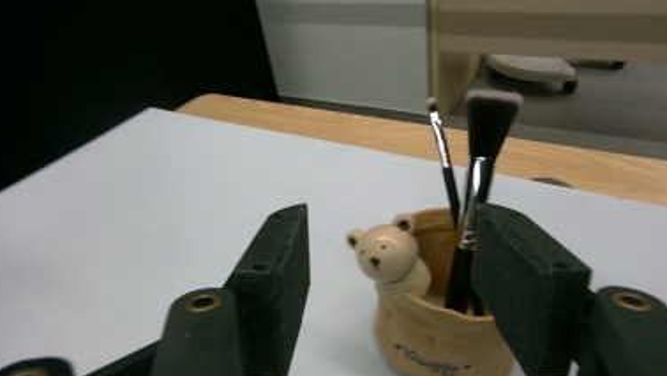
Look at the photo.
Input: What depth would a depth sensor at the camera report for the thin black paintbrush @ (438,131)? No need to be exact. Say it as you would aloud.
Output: twenty-one centimetres
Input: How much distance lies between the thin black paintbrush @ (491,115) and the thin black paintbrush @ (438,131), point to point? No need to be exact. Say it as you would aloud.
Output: four centimetres
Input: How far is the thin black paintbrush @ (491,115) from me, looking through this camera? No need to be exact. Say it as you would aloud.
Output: seventeen centimetres
